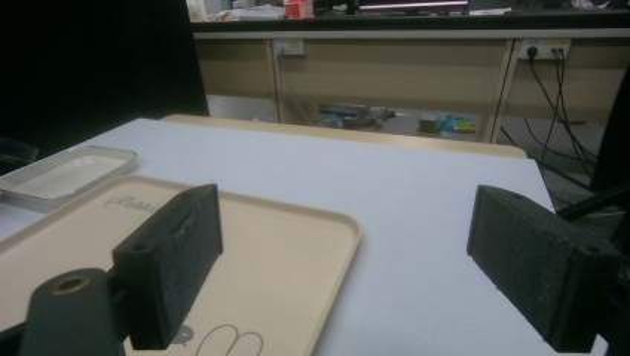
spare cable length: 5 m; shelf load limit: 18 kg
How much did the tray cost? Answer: Can't tell from the photo.
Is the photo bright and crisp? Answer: No, it is rather dim and a little soft and grainy.
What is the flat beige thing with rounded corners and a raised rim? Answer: A tray.
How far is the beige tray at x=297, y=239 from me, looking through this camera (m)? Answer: 0.363 metres
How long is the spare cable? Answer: 5 m.
